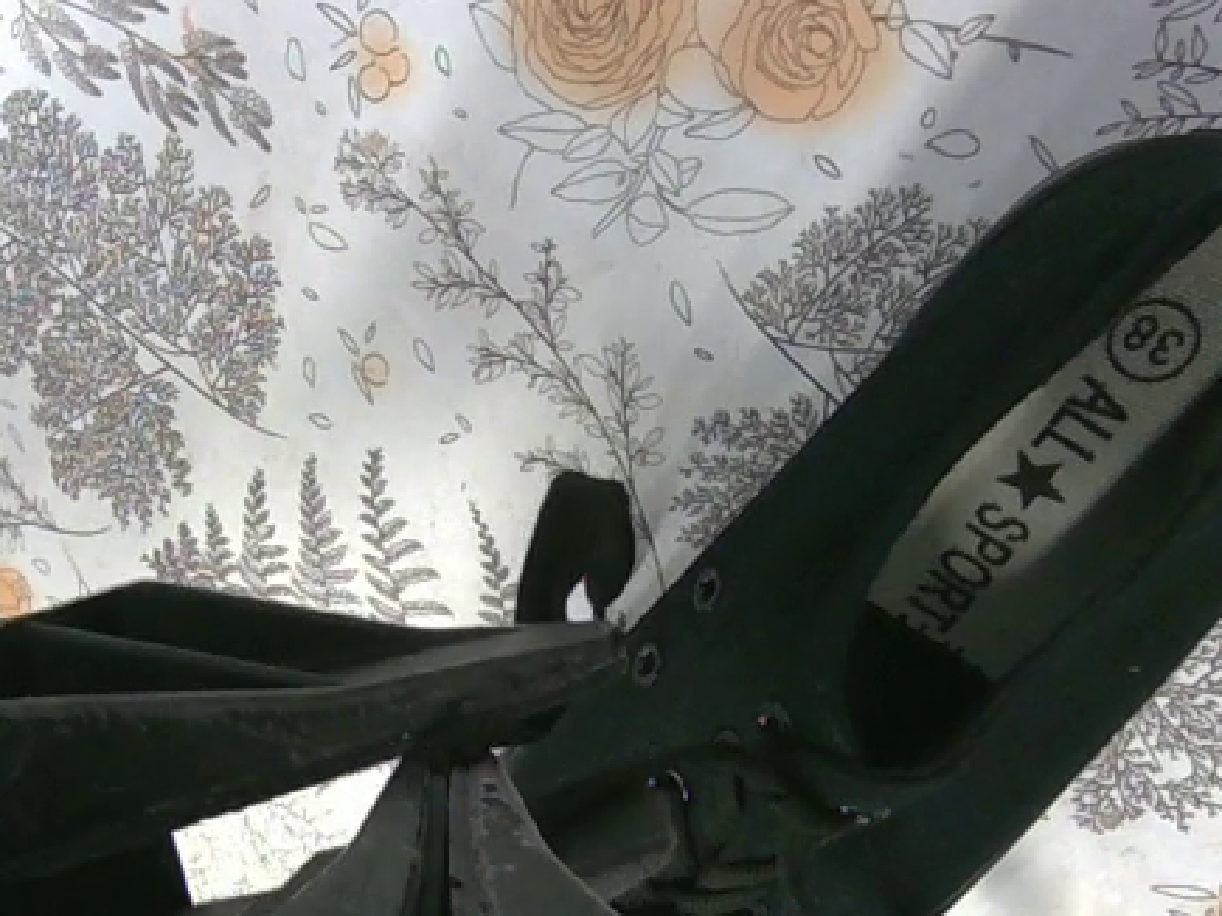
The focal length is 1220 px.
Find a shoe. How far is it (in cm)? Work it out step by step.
Location: (1119, 408)
Edges: (837, 410), (1151, 695)
Apparent size = √((1151 - 837)² + (695 - 410)²) = 424 px
True size ≈ 6.6 cm
Depth = focal length · true size / apparent size = 1220 · 6.6 / 424 = 19.0 cm
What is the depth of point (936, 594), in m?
0.218
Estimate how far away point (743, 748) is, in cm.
20.5
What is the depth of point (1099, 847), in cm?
23.7
